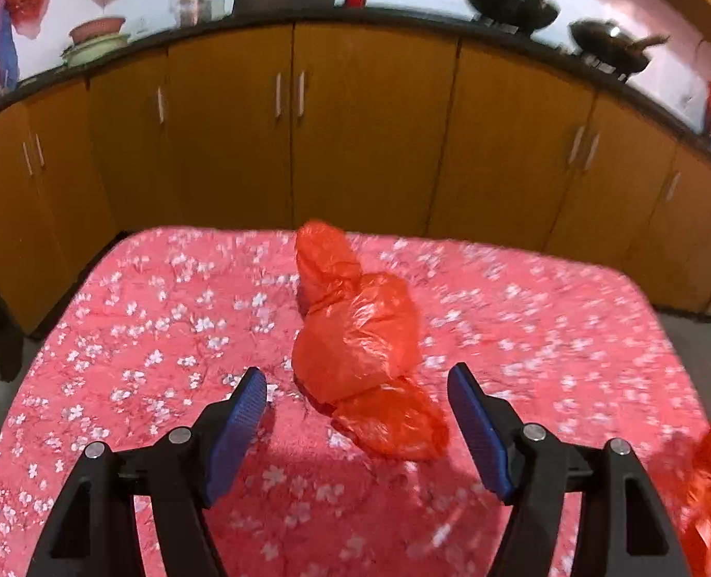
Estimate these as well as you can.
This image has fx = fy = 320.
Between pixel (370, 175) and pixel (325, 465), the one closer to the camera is pixel (325, 465).
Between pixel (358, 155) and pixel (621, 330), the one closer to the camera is pixel (621, 330).
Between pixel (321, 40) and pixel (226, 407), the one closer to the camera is pixel (226, 407).
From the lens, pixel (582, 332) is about 0.199 m away.
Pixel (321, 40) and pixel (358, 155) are 0.311 m apart.
